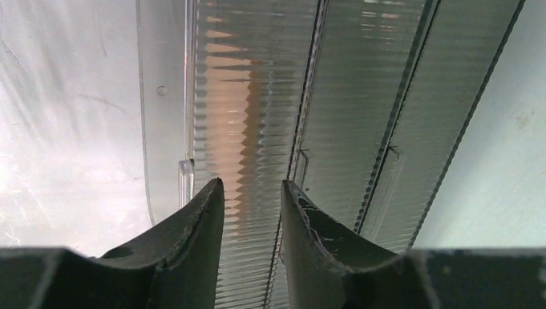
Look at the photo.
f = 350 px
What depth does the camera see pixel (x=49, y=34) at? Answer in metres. It's roughly 0.274 m from the lens.
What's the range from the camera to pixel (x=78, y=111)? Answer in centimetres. 32.8 cm or so.
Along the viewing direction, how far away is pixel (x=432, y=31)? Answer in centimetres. The camera is 15.5 cm from pixel (x=432, y=31).
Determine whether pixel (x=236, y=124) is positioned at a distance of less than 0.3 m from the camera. yes
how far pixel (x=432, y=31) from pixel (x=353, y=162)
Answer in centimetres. ~7.0 cm
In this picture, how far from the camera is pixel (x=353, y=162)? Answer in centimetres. It's 17.9 cm away.
